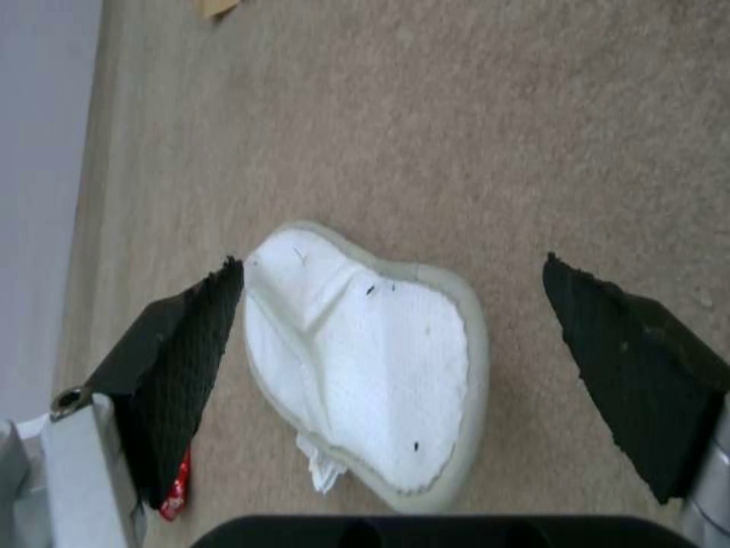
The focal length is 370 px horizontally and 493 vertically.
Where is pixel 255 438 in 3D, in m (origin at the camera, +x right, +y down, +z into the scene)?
(-0.098, 0.108, 0.325)

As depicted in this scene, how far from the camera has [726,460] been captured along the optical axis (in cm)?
6.9

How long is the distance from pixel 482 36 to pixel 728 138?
0.437ft

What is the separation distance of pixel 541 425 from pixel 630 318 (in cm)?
10.6

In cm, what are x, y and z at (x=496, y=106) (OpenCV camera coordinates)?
(7.9, -7.6, 22.2)

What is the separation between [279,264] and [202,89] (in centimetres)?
35.0

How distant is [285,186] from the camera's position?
0.353m

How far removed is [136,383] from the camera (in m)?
0.073

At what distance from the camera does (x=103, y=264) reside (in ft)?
2.322

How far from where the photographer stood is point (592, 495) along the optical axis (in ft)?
0.534

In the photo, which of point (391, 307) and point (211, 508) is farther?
point (211, 508)

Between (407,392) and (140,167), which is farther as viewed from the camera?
(140,167)

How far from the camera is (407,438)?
156 millimetres

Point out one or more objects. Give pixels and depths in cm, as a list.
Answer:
- slipper [365, 358]: 19.1 cm

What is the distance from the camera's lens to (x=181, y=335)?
0.286ft

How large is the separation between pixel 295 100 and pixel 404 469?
294 mm

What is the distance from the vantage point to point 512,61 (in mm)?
219

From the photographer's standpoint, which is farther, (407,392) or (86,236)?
(86,236)
